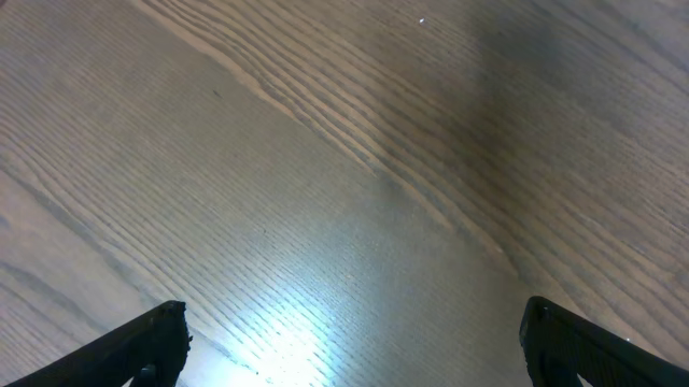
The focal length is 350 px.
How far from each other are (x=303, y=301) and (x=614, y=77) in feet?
1.011

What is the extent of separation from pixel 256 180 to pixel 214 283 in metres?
0.091

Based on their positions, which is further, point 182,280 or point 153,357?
point 182,280

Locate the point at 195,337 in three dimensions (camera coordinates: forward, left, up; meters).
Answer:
(0.285, 0.124, -0.117)

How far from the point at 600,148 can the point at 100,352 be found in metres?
0.332

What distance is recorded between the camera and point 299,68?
0.293 m

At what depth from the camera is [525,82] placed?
0.282 m

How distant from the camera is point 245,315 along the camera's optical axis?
283 mm

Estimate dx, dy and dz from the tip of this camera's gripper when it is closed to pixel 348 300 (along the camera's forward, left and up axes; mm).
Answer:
(183, -2, -51)

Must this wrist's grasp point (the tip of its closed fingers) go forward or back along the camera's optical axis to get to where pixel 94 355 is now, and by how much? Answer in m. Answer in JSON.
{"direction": "back", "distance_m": 0.030}

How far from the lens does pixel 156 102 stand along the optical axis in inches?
11.73

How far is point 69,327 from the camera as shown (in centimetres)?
29.1

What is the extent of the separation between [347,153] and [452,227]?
0.103 metres

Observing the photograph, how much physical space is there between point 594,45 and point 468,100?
111 millimetres

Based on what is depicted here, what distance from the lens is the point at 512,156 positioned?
0.279 metres

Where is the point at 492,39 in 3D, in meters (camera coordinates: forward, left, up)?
(0.286, -0.120, 0.128)

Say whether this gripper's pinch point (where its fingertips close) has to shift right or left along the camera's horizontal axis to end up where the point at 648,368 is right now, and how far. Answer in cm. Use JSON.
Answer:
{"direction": "right", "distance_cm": 5.2}

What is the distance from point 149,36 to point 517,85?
31.5 cm

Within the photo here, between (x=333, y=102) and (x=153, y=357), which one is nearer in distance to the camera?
(x=153, y=357)

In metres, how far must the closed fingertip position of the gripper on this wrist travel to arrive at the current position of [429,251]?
0.194

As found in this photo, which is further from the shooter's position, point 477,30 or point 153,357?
point 477,30

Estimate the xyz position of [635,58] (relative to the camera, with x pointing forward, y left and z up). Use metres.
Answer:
(0.278, -0.232, 0.109)

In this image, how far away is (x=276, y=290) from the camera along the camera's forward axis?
283mm

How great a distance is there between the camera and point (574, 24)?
28.3 cm

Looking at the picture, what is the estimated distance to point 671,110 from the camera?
27.4cm
